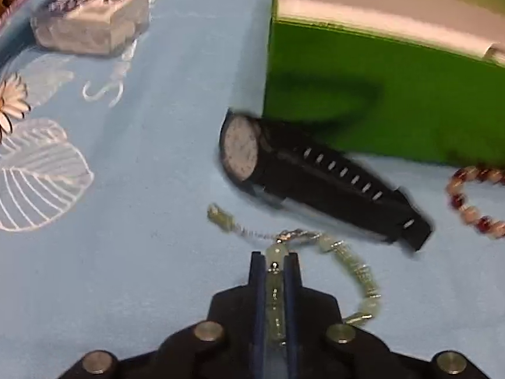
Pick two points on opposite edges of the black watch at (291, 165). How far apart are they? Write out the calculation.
Actual span ≈ 9.8 cm
Edge pixels: (219, 140), (417, 210)
Span in pixels = sqrt((417 - 219)^2 + (210 - 140)^2) = 210 px
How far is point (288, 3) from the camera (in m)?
0.310
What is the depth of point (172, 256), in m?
0.145
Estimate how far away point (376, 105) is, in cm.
16.6
